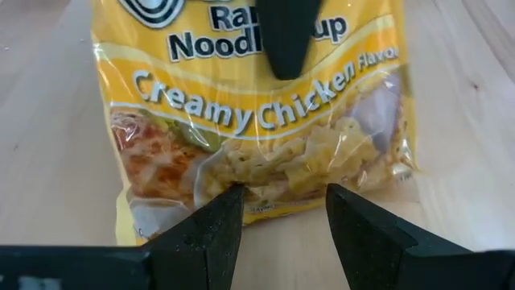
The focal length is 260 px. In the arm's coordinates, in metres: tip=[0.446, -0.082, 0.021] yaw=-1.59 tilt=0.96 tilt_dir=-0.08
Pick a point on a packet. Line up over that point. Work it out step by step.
Packet: pixel (215, 125)
Spot straight below the gripper: (283, 193)
Gap right in the picture ≈ -0.028 m
Gap up in the picture ≈ 0.014 m
Picture right, in the arm's axes = (cos(yaw), sin(yaw)) = (cos(-1.59), sin(-1.59)) = (-0.019, -1.000)
Picture up, in the arm's axes = (-sin(yaw), cos(yaw)) = (1.000, -0.019)
Move = gap right × picture right + gap up × picture up = -0.028 × (-0.019, -1.000) + 0.014 × (1.000, -0.019) = (0.015, 0.028) m
Goal = tip + move = (0.446, -0.082) + (0.015, 0.028) = (0.461, -0.054) m
Length of the move = √(0.015² + 0.028²) = 0.032 m
Lined up before moving (within 0.02 m)? 0.032 ≥ 0.02, so no
